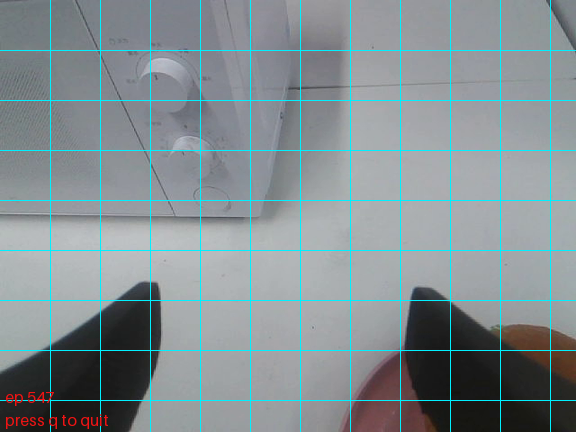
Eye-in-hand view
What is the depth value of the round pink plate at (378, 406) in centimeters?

33.4

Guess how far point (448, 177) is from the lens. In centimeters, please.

48.5

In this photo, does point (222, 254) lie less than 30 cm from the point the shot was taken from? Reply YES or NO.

NO.

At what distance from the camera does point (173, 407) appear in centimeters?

35.7

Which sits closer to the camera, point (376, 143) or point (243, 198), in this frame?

point (243, 198)

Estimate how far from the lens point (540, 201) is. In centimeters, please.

45.0

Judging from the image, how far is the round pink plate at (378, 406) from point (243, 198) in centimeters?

21.7

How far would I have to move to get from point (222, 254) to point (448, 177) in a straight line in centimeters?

25.2

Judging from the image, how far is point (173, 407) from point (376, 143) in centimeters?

34.9

